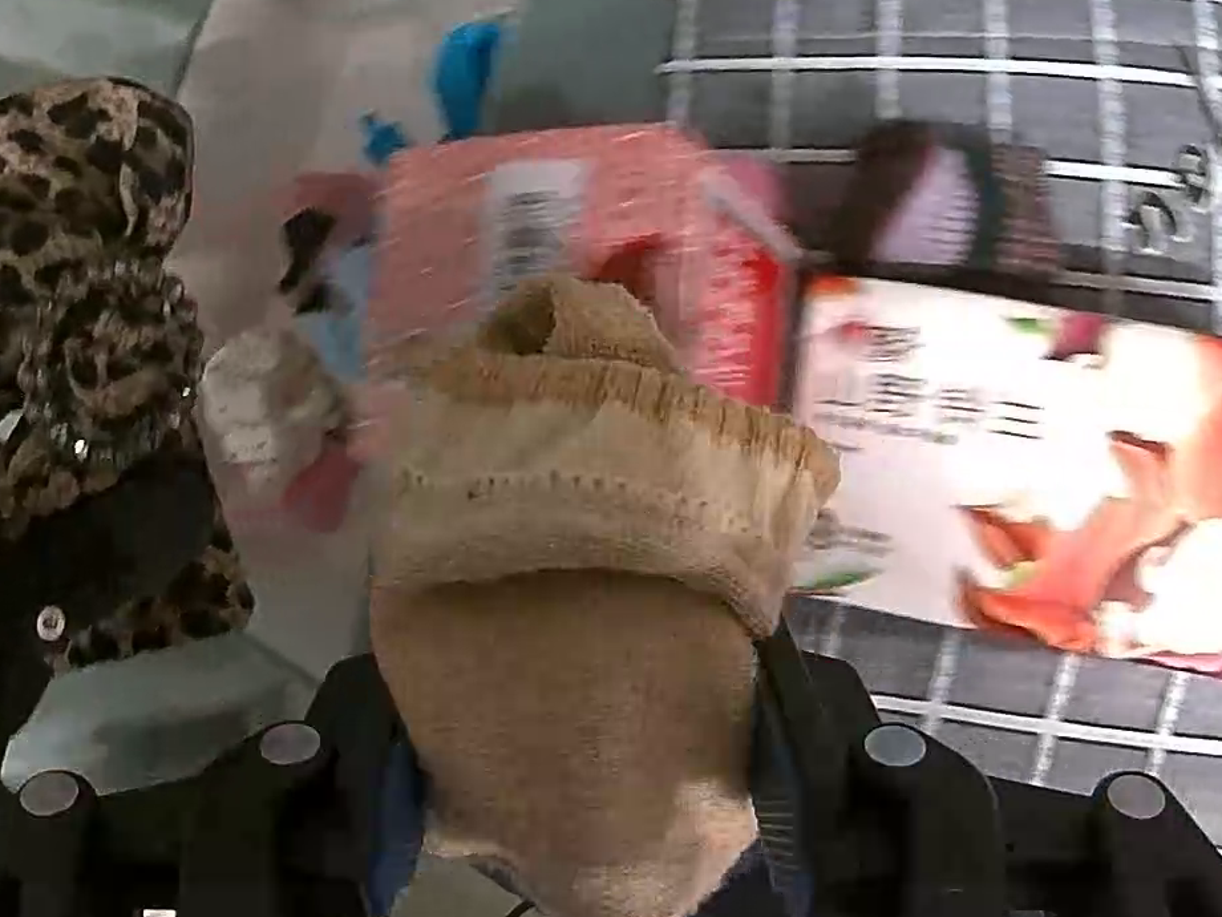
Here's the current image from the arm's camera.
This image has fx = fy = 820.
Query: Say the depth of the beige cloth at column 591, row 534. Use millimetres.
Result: Depth: 87mm.
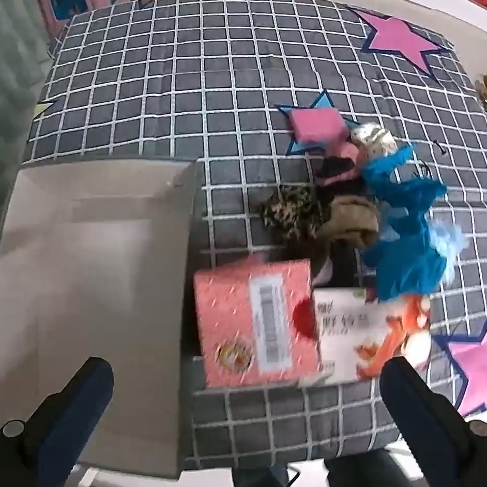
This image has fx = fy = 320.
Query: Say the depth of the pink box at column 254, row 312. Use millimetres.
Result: Depth: 197mm.
